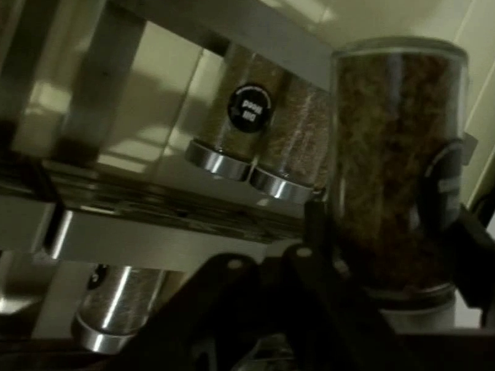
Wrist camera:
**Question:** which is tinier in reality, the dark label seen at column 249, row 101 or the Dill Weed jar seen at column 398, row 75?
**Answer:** The dark label

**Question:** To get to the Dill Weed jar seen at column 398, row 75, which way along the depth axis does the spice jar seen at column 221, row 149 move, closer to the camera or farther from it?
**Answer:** Closer

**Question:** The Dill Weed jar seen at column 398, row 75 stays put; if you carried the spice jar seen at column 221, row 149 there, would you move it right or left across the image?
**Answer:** Right

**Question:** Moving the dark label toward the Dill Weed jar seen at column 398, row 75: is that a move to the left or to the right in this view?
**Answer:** Right

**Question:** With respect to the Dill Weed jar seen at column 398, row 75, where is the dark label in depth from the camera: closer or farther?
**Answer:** Farther

